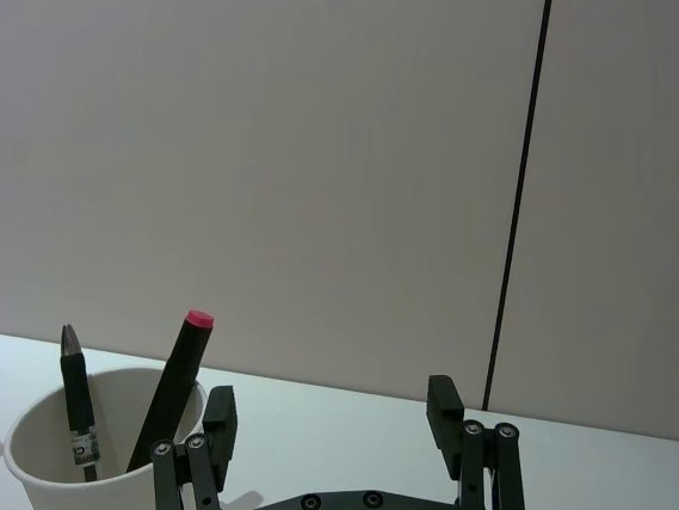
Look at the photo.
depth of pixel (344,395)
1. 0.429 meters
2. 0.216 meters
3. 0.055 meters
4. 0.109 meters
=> 1
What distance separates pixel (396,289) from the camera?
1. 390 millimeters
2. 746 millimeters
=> 1
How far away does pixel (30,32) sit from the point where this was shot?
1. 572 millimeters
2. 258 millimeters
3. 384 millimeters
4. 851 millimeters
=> 3
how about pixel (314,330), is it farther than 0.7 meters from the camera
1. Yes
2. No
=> 2
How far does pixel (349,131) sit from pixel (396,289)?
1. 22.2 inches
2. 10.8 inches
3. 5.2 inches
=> 3
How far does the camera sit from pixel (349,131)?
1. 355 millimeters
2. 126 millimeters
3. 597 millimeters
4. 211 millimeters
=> 1
